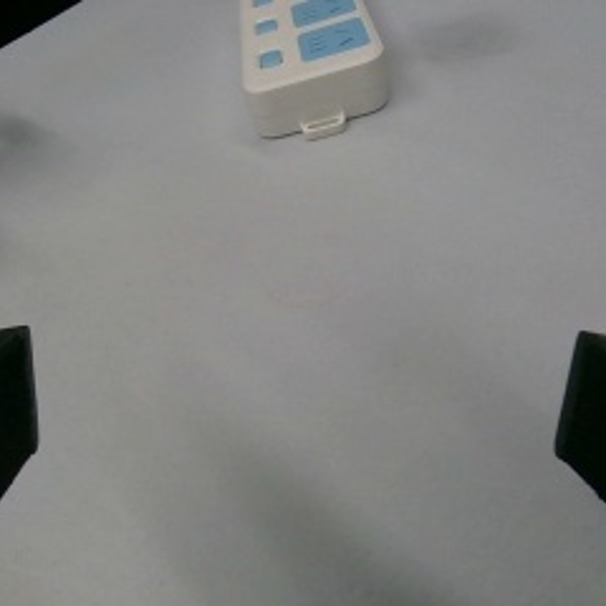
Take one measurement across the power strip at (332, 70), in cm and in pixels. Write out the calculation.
Physical size ≈ 7.1 cm
Endpoints: (243, 70), (385, 70)
Size in the image = 385 - 243 = 142 px
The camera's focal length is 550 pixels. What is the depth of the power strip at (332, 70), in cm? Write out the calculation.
Distance = focal length * physical size / size in the image = 550 * 7.1 / 142 = 27.5 cm
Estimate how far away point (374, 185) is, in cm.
24.0
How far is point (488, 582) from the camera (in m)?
0.135
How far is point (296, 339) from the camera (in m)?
0.200
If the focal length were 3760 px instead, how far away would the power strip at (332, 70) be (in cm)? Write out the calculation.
Distance = focal length * physical size / size in the image = 3760 * 7.1 / 142 = 188.0 cm
